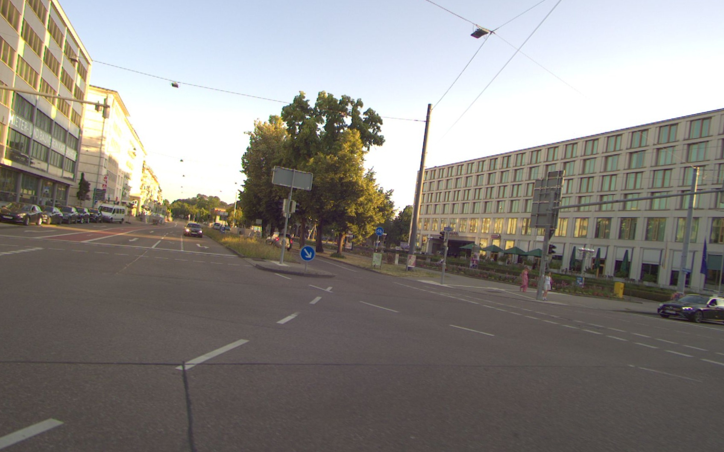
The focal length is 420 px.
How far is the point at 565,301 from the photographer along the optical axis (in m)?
25.4

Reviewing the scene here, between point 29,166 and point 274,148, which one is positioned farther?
point 274,148

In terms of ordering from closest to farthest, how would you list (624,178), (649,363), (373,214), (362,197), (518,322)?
(649,363)
(518,322)
(362,197)
(373,214)
(624,178)

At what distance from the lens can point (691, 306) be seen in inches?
891

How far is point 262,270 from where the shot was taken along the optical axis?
16843mm

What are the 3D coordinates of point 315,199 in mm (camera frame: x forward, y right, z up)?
(39569, -4344, 2402)

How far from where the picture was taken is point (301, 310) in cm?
867

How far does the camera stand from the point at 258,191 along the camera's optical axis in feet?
215

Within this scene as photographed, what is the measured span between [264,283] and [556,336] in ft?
26.1

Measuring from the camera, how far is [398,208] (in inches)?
1617

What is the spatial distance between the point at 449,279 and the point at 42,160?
160ft

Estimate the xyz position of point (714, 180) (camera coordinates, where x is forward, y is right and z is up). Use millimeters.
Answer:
(51739, 42566, 5302)

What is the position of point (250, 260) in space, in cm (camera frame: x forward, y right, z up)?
(2114, -563, -171)

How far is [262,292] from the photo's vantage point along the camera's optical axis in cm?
1071

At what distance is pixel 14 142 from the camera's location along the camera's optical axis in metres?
40.9

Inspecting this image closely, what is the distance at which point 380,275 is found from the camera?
82.9 feet

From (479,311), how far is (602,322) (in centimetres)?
543

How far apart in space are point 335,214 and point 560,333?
28883 millimetres

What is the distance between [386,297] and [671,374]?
7.60 meters

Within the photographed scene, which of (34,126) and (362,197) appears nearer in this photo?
(362,197)

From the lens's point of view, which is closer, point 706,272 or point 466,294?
point 466,294

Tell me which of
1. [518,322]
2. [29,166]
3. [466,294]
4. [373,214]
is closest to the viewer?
[518,322]

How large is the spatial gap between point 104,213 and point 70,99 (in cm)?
4349
